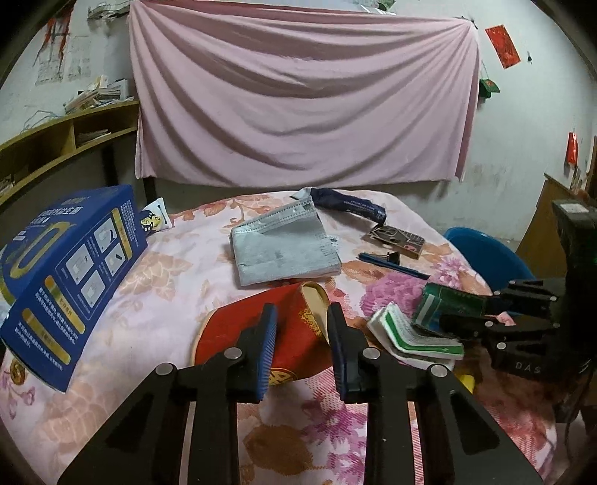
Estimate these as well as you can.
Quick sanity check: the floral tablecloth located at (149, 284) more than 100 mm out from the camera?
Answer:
yes
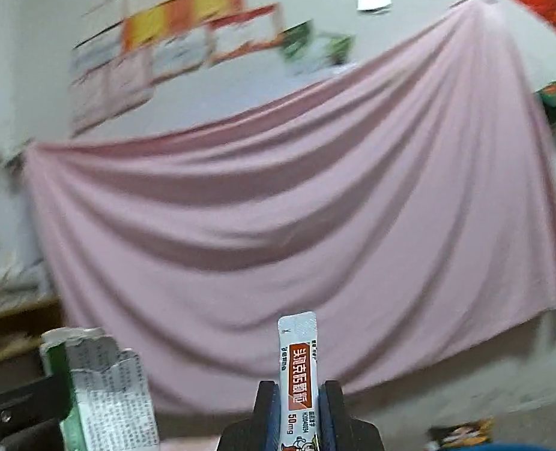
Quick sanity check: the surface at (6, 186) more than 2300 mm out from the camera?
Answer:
no
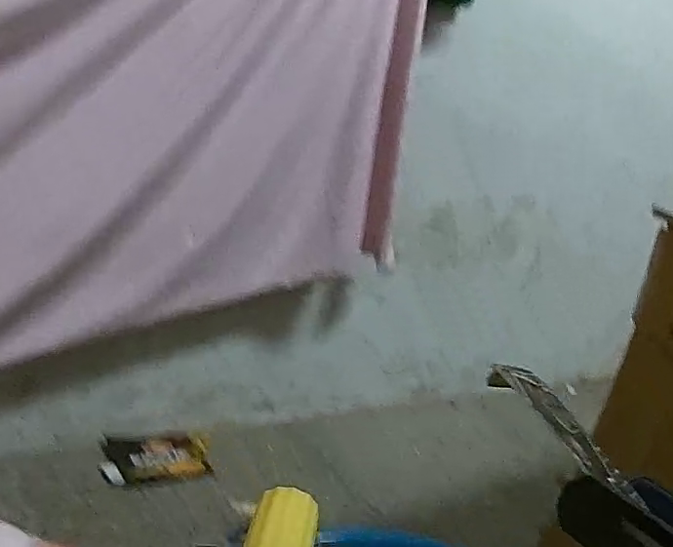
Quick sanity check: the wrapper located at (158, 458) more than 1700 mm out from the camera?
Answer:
no
